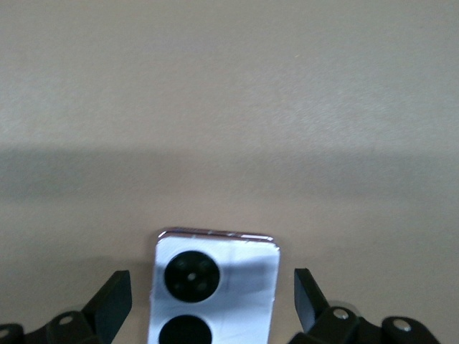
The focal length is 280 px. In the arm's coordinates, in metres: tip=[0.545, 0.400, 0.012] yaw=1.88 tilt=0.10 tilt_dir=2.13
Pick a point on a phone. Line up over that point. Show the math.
Phone: at (215, 287)
Spot straight below the gripper: (212, 274)
Offset right in the picture ≈ 0.001 m
Offset up in the picture ≈ -0.007 m
Picture right, in the arm's axes = (cos(yaw), sin(yaw)) = (cos(1.88), sin(1.88)) = (-0.304, 0.953)
Picture up, in the arm's axes = (-sin(yaw), cos(yaw)) = (-0.953, -0.304)
Move = offset right × picture right + offset up × picture up = 0.001 × (-0.304, 0.953) + (-0.007) × (-0.953, -0.304) = (0.006, 0.003) m
Target = tip + move = (0.545, 0.400) + (0.006, 0.003) = (0.551, 0.403) m
Length of the move = √(0.006² + 0.003²) = 0.007 m
Lined up already (within 0.02 m)? 0.007 < 0.02, so yes
